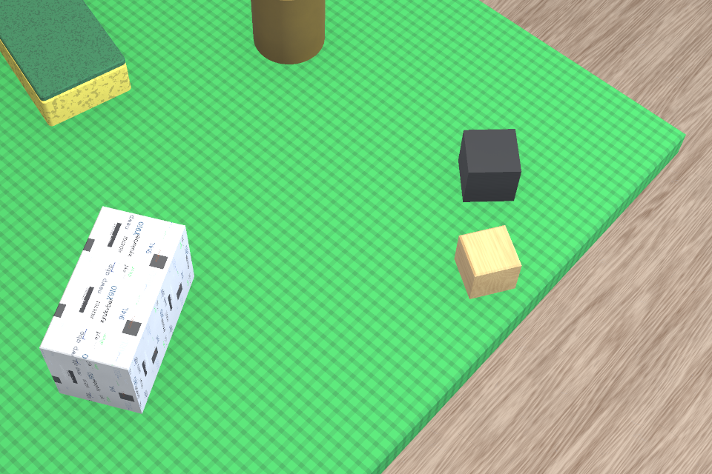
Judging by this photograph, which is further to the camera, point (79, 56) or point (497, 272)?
point (79, 56)

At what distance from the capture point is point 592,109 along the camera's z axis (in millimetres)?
974

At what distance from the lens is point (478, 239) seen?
2.826 feet

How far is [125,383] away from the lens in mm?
779

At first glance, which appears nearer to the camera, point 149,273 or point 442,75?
point 149,273

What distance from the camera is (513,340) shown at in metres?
1.712

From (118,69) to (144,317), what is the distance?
0.254 m

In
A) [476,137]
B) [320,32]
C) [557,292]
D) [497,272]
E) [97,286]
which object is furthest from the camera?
[557,292]

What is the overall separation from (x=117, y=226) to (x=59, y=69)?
183 mm

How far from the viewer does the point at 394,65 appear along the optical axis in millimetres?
994

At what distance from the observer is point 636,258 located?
70.57 inches

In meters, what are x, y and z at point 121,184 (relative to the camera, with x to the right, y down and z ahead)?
(-0.185, -0.041, 0.922)

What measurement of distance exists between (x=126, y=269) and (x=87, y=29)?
10.02 inches

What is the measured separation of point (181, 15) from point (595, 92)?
1.185ft

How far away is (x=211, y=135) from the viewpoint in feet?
3.114

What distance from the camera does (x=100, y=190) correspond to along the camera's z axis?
918 mm

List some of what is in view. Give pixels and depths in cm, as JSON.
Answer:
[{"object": "box", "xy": [119, 309], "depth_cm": 78.1}]

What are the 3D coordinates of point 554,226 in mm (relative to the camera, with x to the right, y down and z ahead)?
(154, -8, 913)
